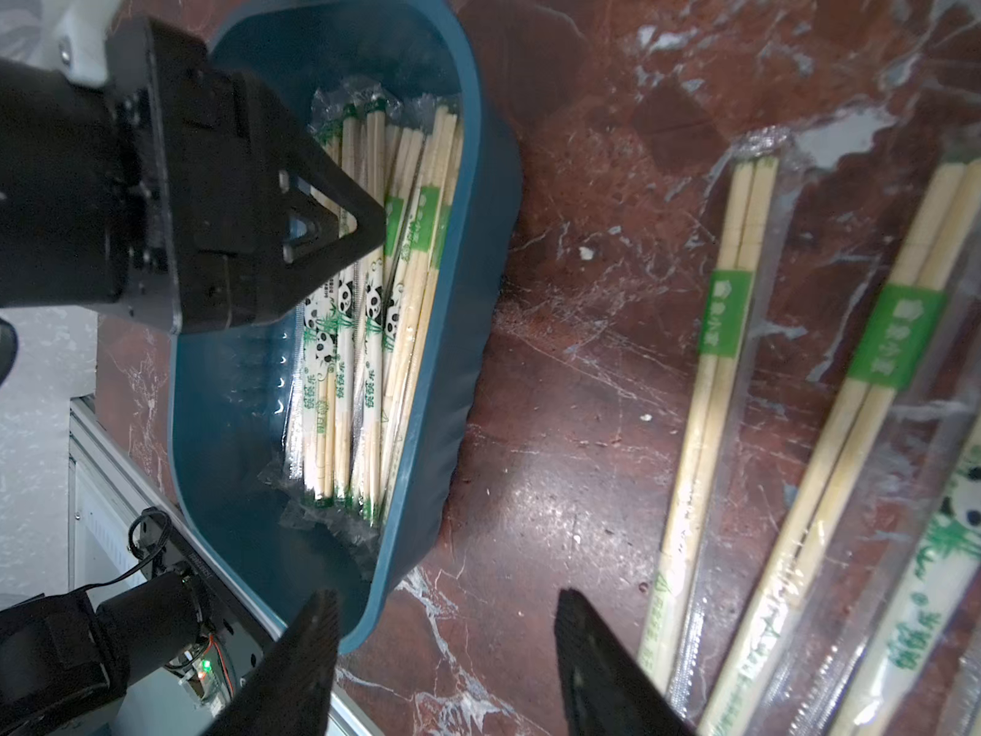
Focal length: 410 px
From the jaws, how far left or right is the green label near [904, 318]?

right: 12.9 cm

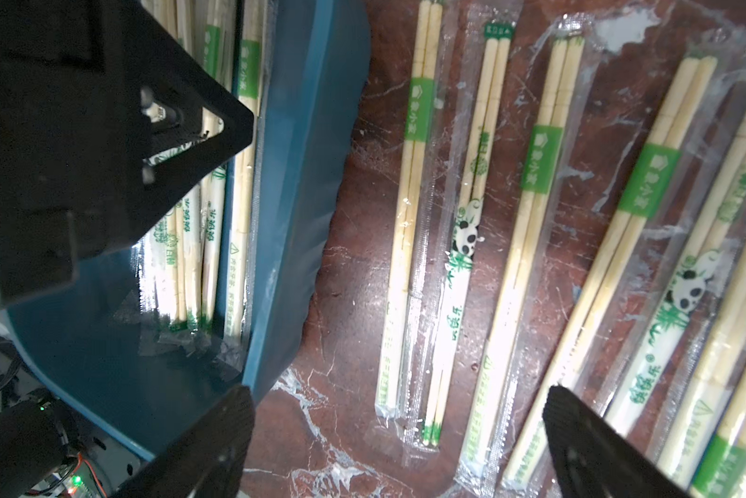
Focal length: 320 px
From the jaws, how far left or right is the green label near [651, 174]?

right: 10.1 cm

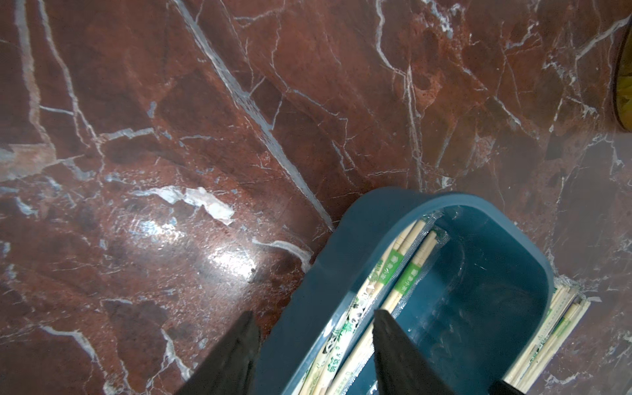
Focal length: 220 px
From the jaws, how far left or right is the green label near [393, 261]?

right: 6.1 cm

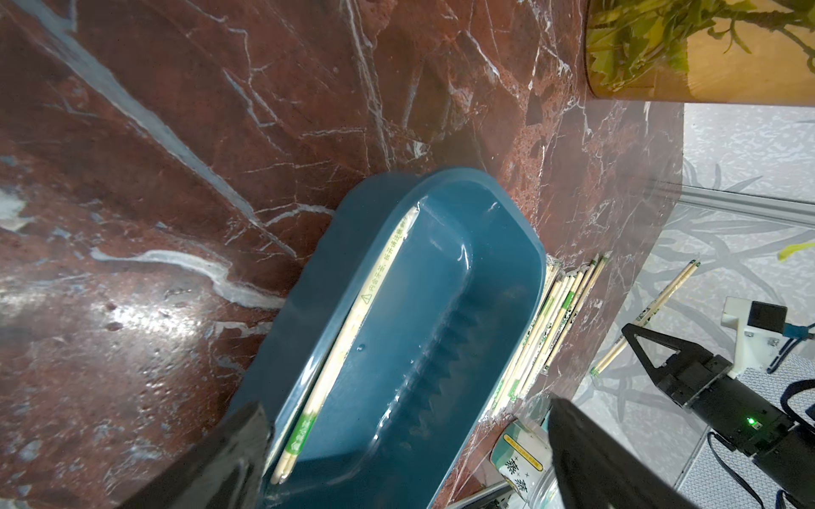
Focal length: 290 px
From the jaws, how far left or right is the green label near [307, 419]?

left: 6.4 cm

